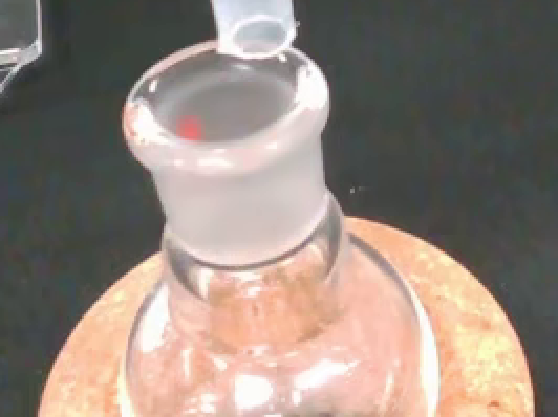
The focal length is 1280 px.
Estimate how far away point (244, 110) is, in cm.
16.9
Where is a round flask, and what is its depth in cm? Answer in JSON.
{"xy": [282, 357], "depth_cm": 18.5}
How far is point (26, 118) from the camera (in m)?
0.304
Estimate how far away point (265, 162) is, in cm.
16.6
